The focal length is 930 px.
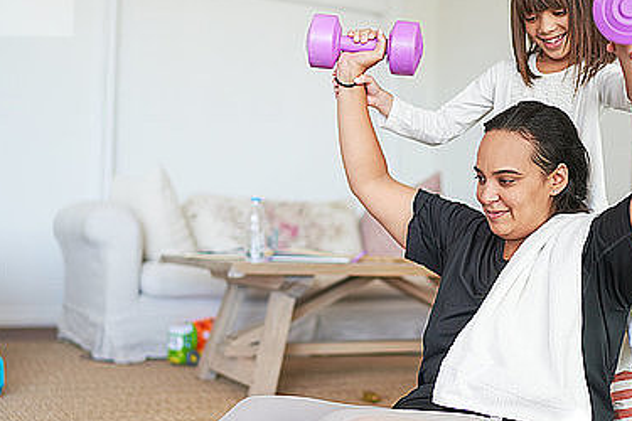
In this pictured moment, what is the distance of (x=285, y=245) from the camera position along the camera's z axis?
4452 millimetres

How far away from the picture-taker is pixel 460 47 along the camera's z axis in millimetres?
5776

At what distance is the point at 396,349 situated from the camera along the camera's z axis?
3.54 metres

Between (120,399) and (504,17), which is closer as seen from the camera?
(120,399)

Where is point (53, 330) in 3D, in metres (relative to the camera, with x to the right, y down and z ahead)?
(-1.39, 0.64, 4.93)

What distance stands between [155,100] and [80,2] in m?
0.65

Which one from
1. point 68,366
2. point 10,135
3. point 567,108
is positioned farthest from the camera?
point 10,135

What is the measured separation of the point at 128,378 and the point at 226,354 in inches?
16.1

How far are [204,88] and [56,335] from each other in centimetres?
165

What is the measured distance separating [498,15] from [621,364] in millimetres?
3967

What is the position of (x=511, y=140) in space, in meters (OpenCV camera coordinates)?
(0.32, -0.11, 1.52)

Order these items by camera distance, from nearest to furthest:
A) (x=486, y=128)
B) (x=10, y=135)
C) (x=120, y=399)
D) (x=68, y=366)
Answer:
(x=486, y=128) < (x=120, y=399) < (x=68, y=366) < (x=10, y=135)

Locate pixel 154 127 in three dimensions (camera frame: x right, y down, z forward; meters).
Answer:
(-0.91, -0.47, 5.28)

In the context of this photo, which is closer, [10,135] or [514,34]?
[514,34]

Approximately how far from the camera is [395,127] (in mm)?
1929

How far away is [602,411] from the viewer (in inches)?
57.7

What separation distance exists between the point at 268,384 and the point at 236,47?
2908 millimetres

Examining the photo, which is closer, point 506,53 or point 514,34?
point 514,34

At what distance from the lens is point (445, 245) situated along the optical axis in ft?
5.45

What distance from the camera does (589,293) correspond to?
1459 millimetres

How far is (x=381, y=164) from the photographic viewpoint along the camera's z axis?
67.3 inches

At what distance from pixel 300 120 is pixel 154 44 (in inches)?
39.1

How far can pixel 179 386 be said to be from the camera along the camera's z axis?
3302mm
